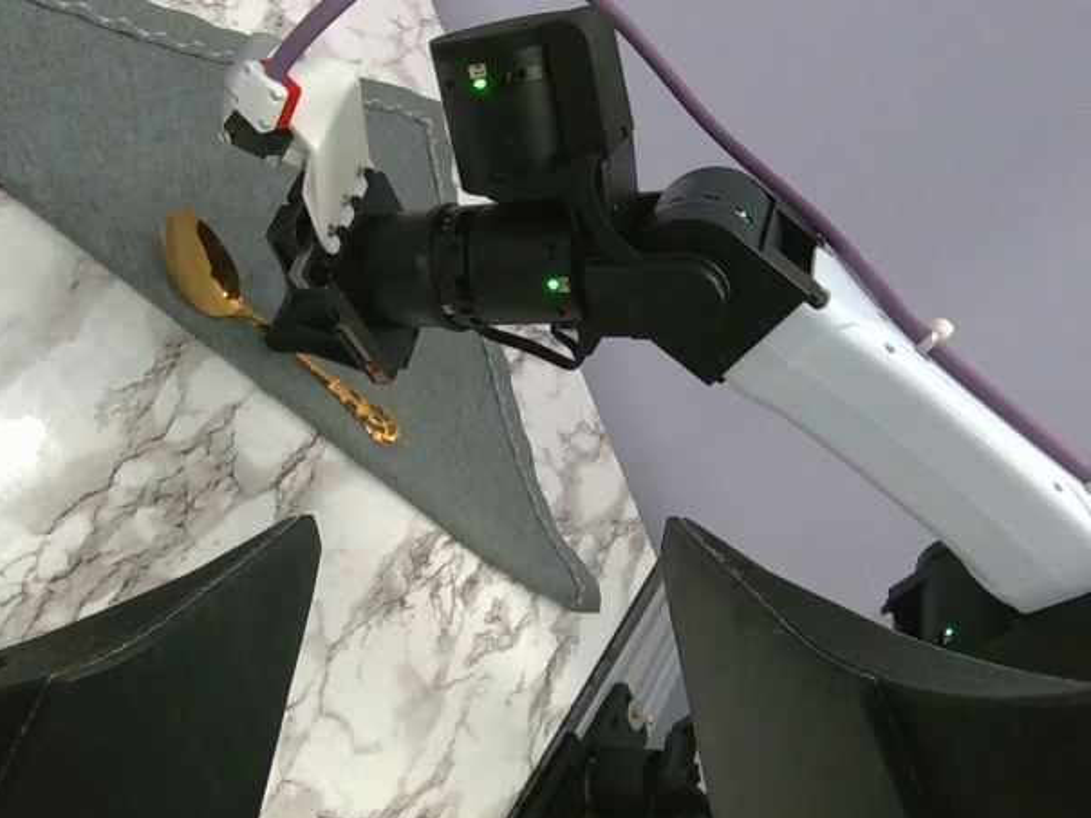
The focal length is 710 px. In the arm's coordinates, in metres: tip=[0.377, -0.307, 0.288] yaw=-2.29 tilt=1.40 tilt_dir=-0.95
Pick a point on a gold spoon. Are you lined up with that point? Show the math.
Gold spoon: at (201, 266)
Spot straight below the gripper: (6, 639)
Gap right in the image ≈ 0.031 m
Gap up in the image ≈ 0.193 m
Image right, in the arm's axes = (cos(yaw), sin(yaw)) = (cos(-2.29), sin(-2.29)) = (-0.659, -0.752)
Image up, in the arm's axes = (-sin(yaw), cos(yaw)) = (0.752, -0.659)
Move = gap right × image right + gap up × image up = 0.031 × (-0.659, -0.752) + 0.193 × (0.752, -0.659) = (0.125, -0.150) m
Goal = tip + move = (0.377, -0.307) + (0.125, -0.150) = (0.502, -0.457) m
Length of the move = √(0.125² + (-0.150)²) = 0.195 m
Lined up (within 0.02 m)? 0.195 ≥ 0.02, so no
